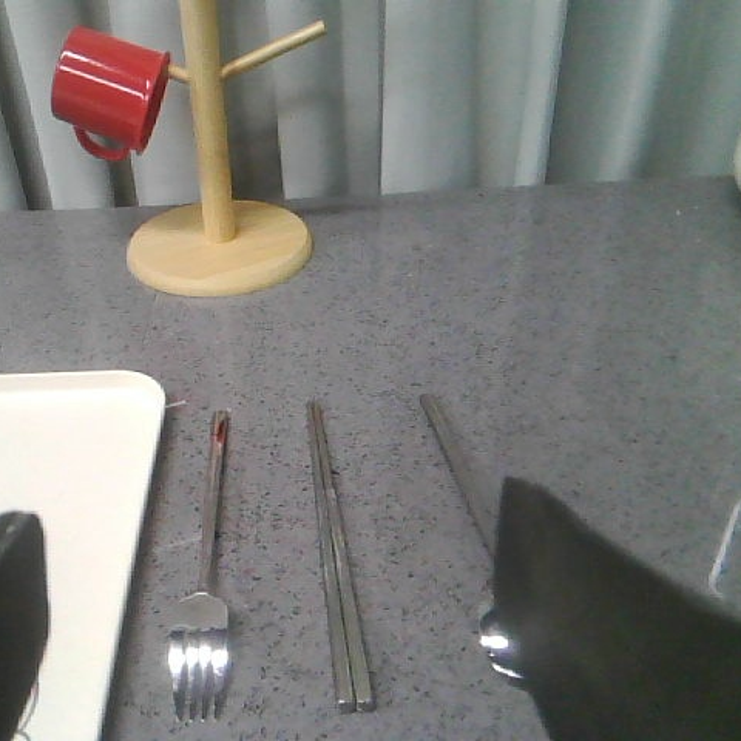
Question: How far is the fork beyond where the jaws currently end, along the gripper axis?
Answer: 155 millimetres

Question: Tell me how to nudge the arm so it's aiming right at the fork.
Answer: Left 30 millimetres, then down 159 millimetres

